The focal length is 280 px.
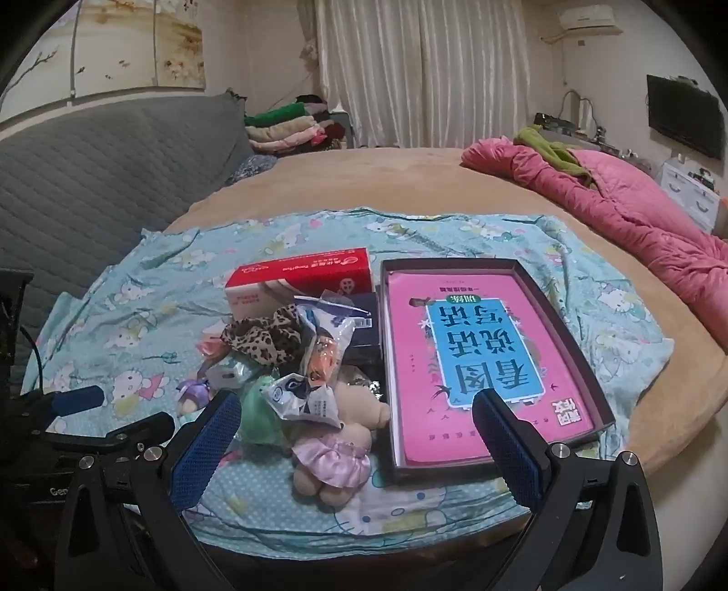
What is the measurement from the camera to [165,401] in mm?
267

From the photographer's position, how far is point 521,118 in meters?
2.191

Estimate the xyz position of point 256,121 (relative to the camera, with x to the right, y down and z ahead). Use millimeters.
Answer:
(-730, -1352, 1571)

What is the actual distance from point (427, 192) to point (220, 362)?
0.752 m

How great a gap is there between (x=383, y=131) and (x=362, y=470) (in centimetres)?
294.4

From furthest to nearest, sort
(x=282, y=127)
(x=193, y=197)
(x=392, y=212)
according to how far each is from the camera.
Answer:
(x=282, y=127)
(x=193, y=197)
(x=392, y=212)

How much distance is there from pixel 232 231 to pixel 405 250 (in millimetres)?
448

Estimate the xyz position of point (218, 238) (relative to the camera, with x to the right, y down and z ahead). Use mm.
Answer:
(-359, -185, 639)

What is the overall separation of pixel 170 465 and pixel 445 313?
34.5cm

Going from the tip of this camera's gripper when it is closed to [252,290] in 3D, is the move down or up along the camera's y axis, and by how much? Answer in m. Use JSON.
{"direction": "up", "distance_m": 0.060}

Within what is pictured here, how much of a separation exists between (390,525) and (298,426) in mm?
114

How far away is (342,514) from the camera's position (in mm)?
188

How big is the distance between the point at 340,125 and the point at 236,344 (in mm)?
2621

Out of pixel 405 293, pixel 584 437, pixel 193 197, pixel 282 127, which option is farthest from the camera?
pixel 282 127

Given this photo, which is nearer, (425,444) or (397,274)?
(425,444)

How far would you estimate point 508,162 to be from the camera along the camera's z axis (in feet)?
2.834

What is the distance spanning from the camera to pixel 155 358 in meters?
0.321

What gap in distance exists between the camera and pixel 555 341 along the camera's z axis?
294 mm

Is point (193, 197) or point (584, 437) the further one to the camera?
point (193, 197)

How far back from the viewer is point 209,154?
111.5 centimetres

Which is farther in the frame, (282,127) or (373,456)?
(282,127)

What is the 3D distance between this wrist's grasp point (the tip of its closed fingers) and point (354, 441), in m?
0.093

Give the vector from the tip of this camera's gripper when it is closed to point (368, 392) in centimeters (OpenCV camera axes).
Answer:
(0.7, 3.1, 10.0)

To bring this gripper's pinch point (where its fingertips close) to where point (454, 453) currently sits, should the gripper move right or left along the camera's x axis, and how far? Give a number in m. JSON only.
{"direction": "right", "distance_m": 0.081}

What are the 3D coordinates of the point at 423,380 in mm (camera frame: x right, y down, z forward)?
(67, 72, 280)

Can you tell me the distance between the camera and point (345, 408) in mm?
215

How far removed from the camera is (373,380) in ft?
0.904
